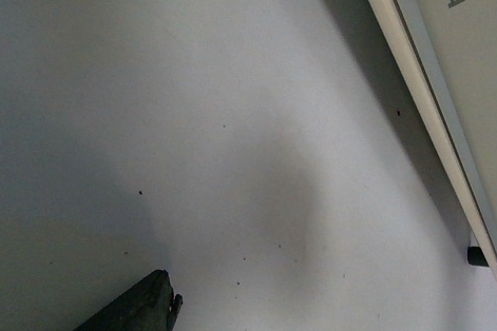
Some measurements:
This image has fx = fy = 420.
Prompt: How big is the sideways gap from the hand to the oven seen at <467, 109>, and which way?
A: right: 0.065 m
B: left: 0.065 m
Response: A

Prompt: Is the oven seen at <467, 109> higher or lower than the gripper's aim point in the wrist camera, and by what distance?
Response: up: 0.013 m

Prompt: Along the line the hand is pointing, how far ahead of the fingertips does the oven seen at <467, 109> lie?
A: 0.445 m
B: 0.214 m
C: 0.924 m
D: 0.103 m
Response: D

